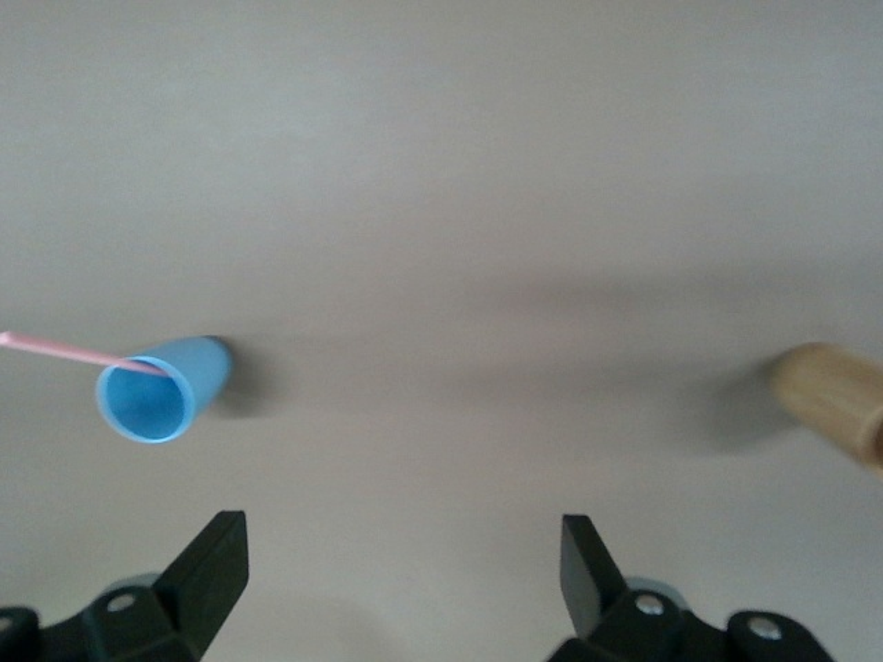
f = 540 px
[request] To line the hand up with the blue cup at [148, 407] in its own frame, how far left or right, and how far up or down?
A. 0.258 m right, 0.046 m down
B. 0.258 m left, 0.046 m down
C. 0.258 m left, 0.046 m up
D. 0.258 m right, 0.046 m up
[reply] B
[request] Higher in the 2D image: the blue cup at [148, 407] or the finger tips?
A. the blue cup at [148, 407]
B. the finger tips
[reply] A
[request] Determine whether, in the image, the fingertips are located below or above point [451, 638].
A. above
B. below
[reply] A
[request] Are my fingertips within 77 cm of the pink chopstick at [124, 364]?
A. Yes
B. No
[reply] A
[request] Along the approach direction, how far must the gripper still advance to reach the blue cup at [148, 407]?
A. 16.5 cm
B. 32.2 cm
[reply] B
